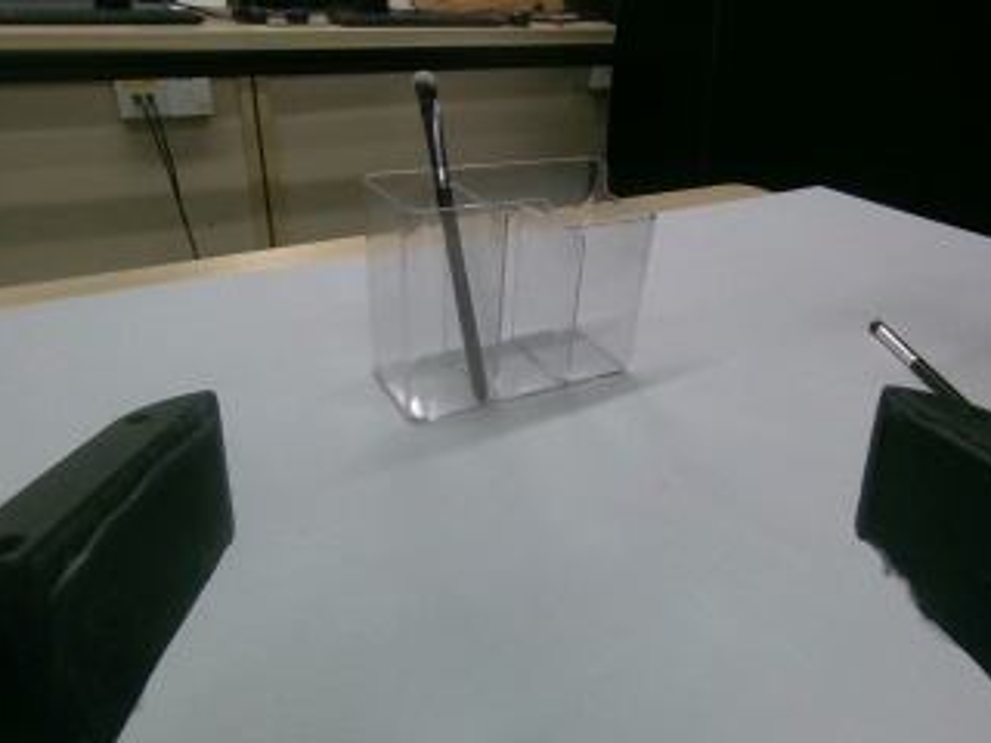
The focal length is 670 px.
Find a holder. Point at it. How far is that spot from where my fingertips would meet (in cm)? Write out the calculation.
Where the fingertips would meet: at (539, 410), depth ≈ 11.2 cm
Holder: at (552, 236), depth ≈ 29.1 cm
Ahead = object depth - fingertip depth = 29.1 - 11.2 = 17.9 cm
Right of the fingertips ≈ 2.3 cm
Down from the fingertips ≈ -6.4 cm
Straight-line distance = sqrt(ahead^2 + right^2 + down^2) = sqrt(17.9^2 + 2.3^2 + (-6.4)^2) = 19.1 cm
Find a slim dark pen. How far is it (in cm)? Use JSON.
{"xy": [890, 338], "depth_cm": 39.8}
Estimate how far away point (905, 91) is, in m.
1.11
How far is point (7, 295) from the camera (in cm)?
46.2
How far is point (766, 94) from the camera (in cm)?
137.0
